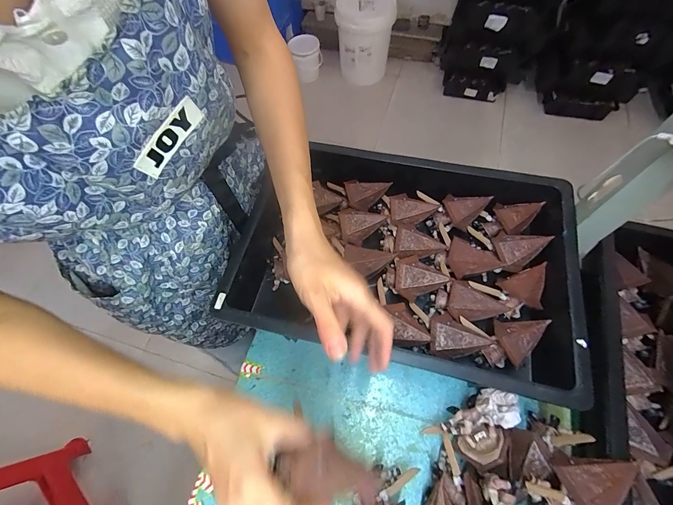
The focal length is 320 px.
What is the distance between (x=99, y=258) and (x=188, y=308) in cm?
15.3

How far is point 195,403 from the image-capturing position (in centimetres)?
26.4

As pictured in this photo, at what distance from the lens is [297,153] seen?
0.320 metres

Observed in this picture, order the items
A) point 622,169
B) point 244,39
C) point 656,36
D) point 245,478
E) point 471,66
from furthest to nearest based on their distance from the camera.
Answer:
1. point 471,66
2. point 656,36
3. point 622,169
4. point 244,39
5. point 245,478

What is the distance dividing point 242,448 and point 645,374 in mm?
484

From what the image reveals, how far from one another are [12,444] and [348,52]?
2057mm

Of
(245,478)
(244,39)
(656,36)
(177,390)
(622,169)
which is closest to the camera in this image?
(245,478)

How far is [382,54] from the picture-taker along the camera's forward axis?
5.018 ft

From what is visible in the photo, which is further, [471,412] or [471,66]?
[471,66]

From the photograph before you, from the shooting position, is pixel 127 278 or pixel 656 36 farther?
pixel 656 36

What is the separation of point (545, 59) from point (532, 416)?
66.95 inches

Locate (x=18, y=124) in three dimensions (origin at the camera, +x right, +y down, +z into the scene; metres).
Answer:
(-0.160, -0.064, 0.159)

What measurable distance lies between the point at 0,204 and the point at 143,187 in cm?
8.2

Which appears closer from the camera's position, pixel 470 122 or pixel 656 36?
pixel 656 36

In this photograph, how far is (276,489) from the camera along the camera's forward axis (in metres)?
0.242

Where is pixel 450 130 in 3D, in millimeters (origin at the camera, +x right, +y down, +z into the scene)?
(576, -616, 1617)

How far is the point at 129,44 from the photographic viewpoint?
176 mm

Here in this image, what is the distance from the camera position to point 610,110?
1.431 meters

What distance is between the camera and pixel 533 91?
1.582 m

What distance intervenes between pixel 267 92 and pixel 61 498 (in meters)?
1.147

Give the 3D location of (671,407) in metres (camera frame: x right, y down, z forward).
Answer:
(0.414, 0.191, 0.406)

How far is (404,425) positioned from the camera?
16.83 inches

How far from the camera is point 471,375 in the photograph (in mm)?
366
